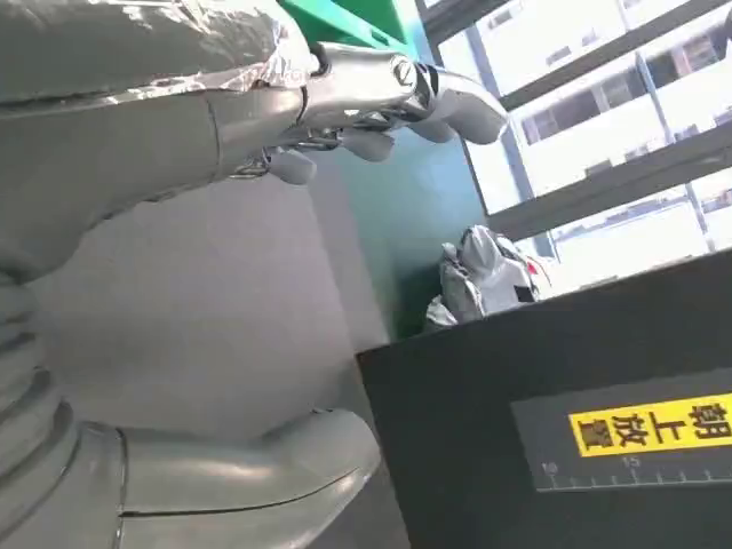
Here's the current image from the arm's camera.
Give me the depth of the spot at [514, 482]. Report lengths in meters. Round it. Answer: Roughly 0.27 meters.
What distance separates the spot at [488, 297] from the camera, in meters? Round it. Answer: 0.47 meters or so.
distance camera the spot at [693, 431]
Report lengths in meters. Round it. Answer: Close to 0.22 meters.
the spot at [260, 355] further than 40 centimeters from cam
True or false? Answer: false
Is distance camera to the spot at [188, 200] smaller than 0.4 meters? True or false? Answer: true
